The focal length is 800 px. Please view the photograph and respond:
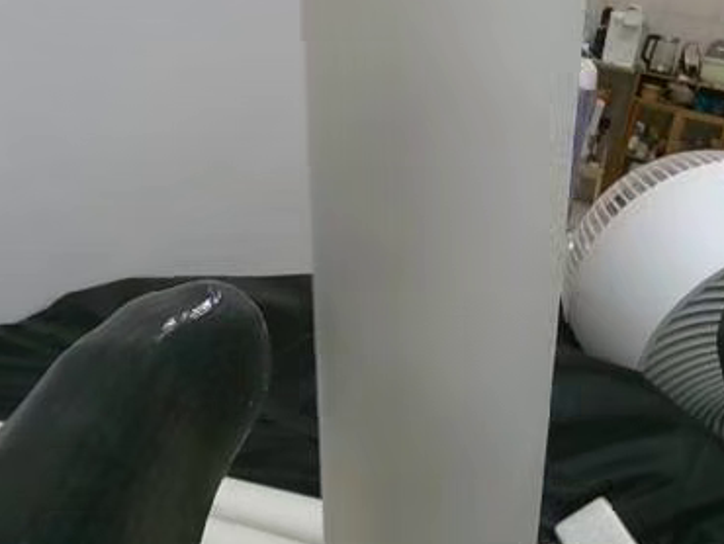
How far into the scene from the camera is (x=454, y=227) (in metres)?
0.09

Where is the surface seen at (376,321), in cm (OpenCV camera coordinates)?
(0.2, 0.6, 9.2)

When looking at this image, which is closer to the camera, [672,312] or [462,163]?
[462,163]

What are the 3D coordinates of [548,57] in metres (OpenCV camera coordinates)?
(0.020, -0.023, 0.083)

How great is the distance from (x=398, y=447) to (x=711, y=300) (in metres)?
0.62

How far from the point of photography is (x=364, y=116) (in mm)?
85

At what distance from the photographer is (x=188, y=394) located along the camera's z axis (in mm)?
78

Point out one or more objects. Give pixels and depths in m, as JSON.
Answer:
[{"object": "white fan", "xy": [721, 263], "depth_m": 0.644}, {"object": "leg", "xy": [445, 263], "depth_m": 0.089}]

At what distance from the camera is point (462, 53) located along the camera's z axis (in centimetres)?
8.1

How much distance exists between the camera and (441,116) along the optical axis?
0.273ft

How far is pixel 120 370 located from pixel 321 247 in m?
0.03

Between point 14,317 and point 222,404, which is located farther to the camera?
point 14,317

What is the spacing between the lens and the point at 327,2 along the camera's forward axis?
0.09 metres

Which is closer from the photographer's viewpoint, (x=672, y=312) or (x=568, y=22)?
(x=568, y=22)

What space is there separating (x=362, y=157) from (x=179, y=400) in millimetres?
32

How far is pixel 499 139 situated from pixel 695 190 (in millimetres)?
686

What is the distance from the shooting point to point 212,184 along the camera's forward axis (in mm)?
817

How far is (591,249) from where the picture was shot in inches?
29.06
